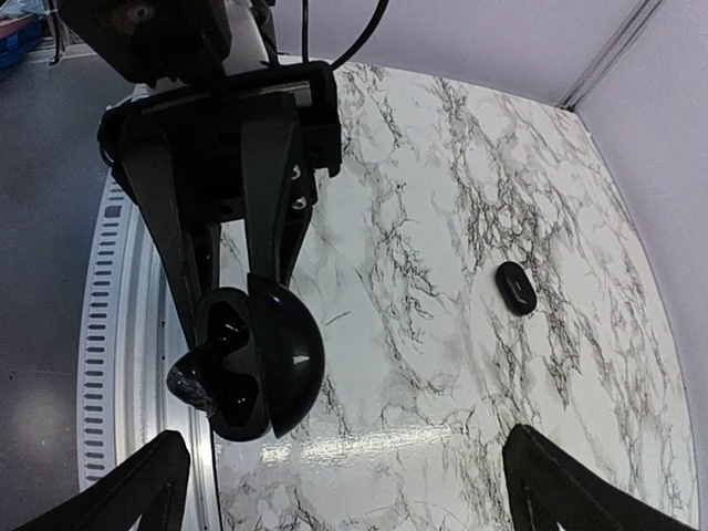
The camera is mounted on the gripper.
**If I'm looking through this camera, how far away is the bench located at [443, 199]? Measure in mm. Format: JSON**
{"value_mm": 464}

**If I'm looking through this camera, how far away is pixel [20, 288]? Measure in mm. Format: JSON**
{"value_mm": 292}

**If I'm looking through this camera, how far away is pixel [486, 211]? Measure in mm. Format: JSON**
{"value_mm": 474}

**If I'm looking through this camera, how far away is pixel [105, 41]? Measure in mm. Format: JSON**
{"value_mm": 74}

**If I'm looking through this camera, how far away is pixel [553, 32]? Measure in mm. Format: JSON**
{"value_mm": 567}

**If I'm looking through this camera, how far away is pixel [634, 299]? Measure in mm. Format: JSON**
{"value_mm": 489}

